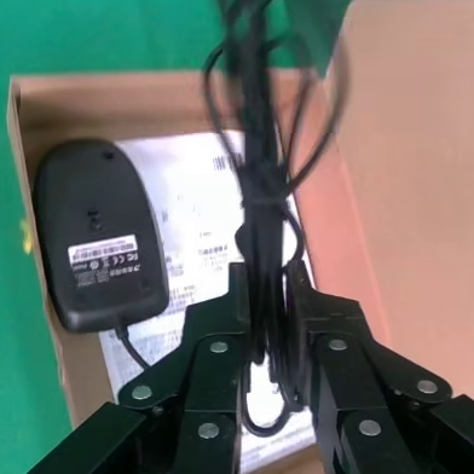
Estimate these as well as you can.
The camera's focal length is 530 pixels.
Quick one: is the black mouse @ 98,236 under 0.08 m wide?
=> yes
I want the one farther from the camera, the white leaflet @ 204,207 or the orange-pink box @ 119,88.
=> The white leaflet lies farther out.
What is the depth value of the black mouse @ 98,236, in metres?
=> Roughly 0.265 m from the viewpoint.
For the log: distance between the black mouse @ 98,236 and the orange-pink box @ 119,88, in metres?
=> Estimated: 0.080 m.
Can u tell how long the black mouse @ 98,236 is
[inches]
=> That's around 3.9 in.
